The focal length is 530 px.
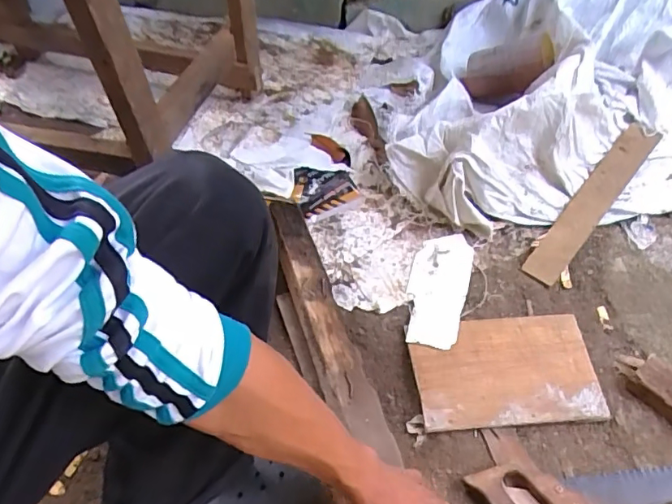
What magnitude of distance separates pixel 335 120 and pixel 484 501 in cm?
82.4

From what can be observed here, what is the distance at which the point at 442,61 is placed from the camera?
4.325ft

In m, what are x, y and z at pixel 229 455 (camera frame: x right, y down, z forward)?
(-0.108, 0.205, 0.534)

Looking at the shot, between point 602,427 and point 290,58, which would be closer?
point 602,427

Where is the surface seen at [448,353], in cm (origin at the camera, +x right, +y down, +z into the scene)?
(17.4, 15.7, 81.5)

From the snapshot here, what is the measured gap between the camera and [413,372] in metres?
0.80

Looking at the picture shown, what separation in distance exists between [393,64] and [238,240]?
1.02 m

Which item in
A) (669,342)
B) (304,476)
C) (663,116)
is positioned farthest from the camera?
(663,116)

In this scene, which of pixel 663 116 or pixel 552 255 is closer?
pixel 552 255

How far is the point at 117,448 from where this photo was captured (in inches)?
19.26

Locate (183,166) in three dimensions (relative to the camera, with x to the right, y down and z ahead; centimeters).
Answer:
(-11.6, -6.5, 40.1)

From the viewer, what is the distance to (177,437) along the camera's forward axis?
49.6 cm

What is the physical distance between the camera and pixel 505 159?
3.198ft

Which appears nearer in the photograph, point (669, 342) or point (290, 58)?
point (669, 342)

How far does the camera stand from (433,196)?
0.97 meters

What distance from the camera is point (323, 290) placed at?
84.5 cm

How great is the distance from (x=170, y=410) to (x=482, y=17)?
1325 millimetres

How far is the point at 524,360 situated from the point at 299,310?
352 mm

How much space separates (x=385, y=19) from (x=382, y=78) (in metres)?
0.19

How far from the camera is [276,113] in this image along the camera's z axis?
47.10 inches

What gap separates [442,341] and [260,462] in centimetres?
34.0

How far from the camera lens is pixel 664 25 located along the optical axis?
114.4 centimetres

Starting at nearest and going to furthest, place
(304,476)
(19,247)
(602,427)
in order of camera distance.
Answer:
1. (19,247)
2. (304,476)
3. (602,427)
